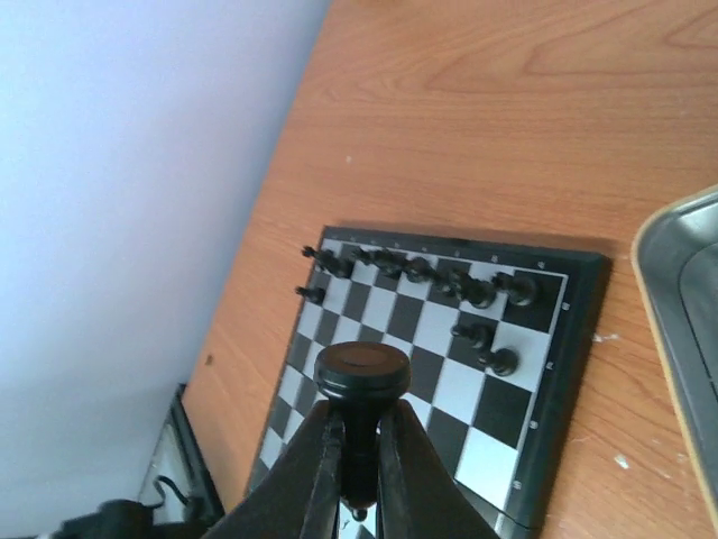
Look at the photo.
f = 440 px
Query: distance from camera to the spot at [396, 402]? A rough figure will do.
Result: 9 cm
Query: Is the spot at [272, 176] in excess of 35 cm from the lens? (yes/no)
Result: yes
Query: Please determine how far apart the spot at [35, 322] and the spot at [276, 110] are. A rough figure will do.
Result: 47 cm
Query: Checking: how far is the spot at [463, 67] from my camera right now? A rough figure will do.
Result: 37 cm
